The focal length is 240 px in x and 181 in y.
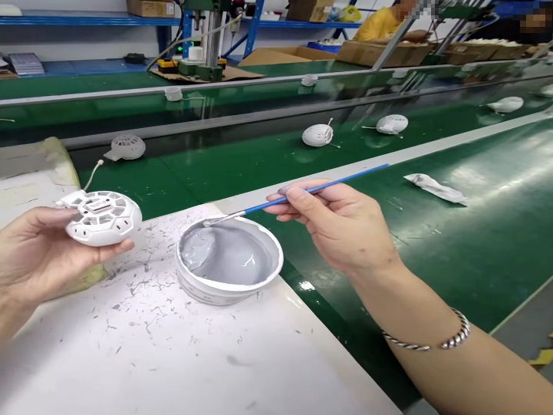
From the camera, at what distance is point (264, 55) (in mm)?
1629

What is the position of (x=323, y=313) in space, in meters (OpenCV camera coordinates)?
(0.046, 0.156, 0.308)

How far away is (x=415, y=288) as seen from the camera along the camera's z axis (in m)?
0.232

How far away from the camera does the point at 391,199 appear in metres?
0.522

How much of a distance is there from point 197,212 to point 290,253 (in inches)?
5.85

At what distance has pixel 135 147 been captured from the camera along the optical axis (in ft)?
1.293

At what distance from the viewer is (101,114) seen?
1.494m

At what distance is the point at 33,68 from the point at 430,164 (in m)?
2.466

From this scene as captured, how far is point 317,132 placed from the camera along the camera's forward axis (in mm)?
587

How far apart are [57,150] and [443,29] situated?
215.0cm

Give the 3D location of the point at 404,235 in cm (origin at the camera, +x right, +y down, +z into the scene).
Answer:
(18.1, 5.4, 45.4)

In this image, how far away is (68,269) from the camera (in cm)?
15.6

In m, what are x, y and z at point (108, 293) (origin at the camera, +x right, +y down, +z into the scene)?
(-0.181, 0.129, 0.230)

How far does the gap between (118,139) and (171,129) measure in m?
0.188

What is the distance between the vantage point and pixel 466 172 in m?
0.684

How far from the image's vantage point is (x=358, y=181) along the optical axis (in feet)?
1.763
